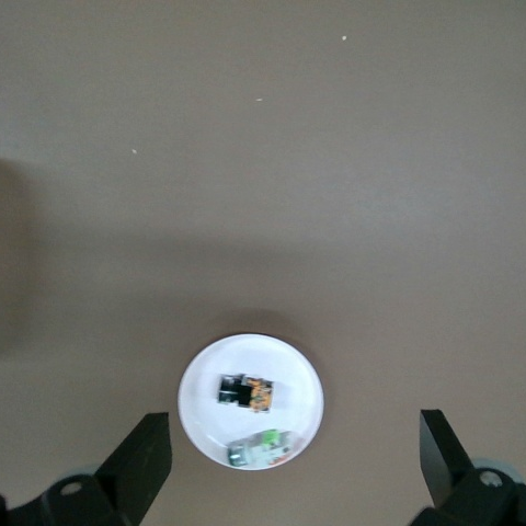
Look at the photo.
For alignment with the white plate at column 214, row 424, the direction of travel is left.
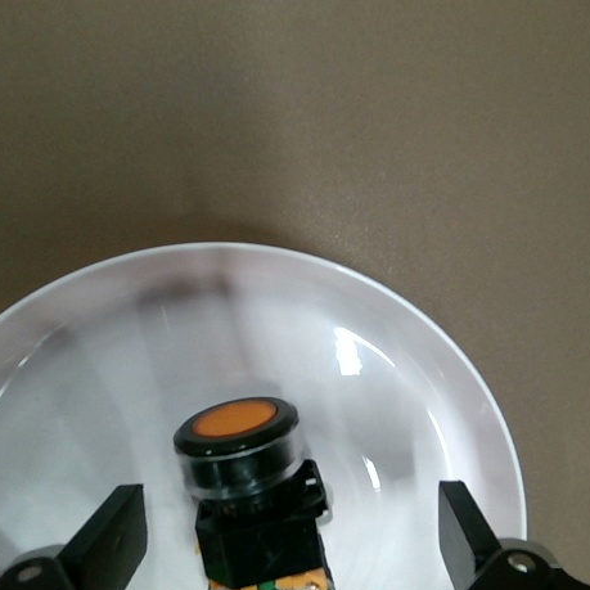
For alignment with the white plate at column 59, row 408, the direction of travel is left.
